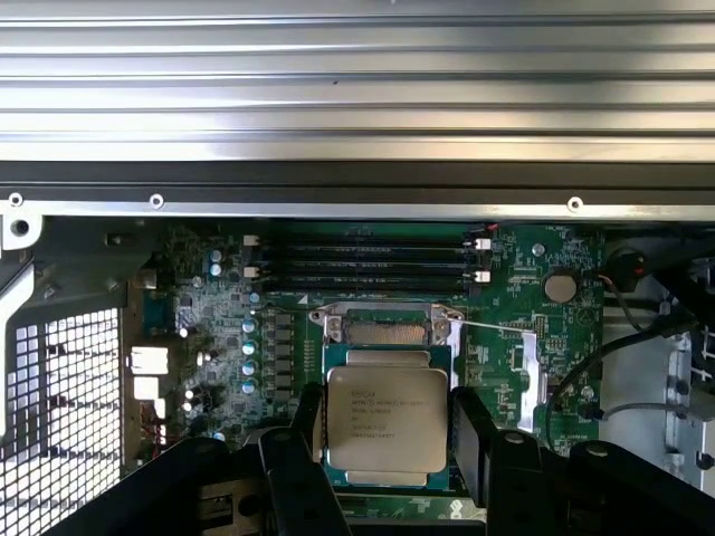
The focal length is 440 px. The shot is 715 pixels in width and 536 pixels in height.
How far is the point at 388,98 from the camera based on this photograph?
315mm

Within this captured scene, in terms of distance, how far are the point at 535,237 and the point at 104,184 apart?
0.249m

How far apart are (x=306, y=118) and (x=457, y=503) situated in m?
0.290

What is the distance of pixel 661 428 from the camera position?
304mm

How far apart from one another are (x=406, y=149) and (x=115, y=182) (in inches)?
8.33

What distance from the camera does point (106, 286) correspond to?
231mm

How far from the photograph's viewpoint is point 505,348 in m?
0.294

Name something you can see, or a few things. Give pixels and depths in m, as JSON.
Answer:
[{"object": "cpu", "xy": [385, 419], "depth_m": 0.145}]

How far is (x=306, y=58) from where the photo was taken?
316 mm

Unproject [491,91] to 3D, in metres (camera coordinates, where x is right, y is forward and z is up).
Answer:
(0.095, 0.312, 0.130)

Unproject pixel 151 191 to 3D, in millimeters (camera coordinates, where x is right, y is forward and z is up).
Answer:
(-70, 148, 28)

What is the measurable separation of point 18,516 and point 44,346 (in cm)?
13.3

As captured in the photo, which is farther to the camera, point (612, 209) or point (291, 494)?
point (612, 209)

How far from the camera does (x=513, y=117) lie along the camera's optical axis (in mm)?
311

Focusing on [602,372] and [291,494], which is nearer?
[291,494]

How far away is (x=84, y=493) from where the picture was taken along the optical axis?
32.6 cm

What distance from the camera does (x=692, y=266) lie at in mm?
290

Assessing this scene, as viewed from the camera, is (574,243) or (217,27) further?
(217,27)
